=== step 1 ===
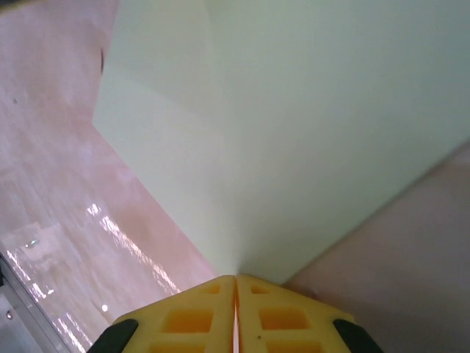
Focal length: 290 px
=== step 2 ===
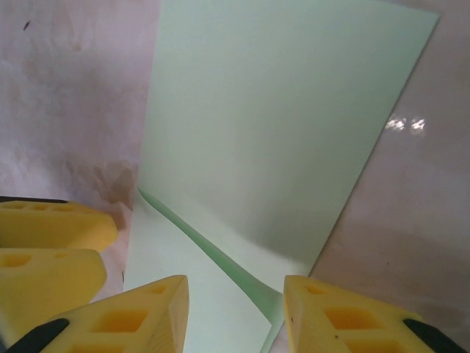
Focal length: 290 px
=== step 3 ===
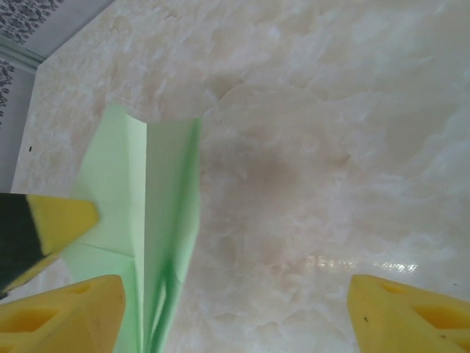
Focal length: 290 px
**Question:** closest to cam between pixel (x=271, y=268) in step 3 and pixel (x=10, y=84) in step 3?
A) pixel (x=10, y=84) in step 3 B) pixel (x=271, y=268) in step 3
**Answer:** B)

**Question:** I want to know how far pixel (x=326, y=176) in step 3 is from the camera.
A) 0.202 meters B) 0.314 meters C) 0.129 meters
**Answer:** A)

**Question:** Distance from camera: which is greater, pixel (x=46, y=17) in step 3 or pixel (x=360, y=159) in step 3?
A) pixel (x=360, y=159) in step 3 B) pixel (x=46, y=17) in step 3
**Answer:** B)

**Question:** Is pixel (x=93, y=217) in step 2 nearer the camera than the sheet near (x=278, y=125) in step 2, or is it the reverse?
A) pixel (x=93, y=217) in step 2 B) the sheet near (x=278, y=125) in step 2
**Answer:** B)

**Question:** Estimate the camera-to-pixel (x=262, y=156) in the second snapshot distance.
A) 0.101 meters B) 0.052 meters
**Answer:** A)

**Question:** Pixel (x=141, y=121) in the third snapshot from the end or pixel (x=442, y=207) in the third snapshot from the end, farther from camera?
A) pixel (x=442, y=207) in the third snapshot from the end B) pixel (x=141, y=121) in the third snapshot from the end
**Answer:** B)

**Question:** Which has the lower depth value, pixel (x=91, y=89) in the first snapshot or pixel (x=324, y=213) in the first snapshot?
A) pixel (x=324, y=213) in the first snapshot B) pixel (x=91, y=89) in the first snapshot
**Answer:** A)

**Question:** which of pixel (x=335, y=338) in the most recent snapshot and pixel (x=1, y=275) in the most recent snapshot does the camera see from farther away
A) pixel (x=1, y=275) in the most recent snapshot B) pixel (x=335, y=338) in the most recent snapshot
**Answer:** B)

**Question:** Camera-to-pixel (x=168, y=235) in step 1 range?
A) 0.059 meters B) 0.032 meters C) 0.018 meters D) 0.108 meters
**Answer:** D)

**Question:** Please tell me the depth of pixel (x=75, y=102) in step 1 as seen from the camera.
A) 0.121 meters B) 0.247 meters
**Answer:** A)

